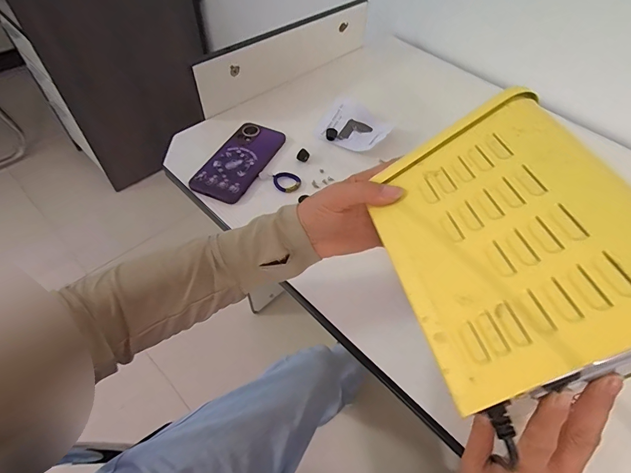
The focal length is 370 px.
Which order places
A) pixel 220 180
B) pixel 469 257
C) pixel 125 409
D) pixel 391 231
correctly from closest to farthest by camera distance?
pixel 469 257, pixel 391 231, pixel 220 180, pixel 125 409

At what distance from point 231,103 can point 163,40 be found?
1028 mm

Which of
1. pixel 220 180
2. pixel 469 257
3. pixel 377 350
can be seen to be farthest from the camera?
pixel 220 180

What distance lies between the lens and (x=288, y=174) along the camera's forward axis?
55.0 centimetres

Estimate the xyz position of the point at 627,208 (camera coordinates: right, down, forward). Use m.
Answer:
(0.182, -0.016, 0.206)

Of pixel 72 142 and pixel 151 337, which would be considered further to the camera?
pixel 72 142

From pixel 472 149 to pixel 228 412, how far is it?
1.676ft

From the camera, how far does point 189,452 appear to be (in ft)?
1.70

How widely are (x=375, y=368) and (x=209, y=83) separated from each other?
49.1 cm

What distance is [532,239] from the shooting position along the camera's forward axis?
0.752 ft

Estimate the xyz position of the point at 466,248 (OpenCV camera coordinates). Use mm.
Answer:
(106, 8, 253)

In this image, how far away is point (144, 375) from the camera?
1.08m

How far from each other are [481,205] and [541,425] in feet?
0.49

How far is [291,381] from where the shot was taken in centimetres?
60.8

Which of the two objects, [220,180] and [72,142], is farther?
[72,142]

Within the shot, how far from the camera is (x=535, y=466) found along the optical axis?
24.0 cm

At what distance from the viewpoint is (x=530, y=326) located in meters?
0.21

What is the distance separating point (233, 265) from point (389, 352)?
0.650 ft

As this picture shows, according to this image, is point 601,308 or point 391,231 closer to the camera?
point 601,308

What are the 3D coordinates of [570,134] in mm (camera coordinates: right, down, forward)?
(176, -71, 247)

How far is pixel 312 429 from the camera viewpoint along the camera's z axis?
1.992 feet

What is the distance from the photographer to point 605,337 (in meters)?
0.19

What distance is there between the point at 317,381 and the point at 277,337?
63.1 centimetres
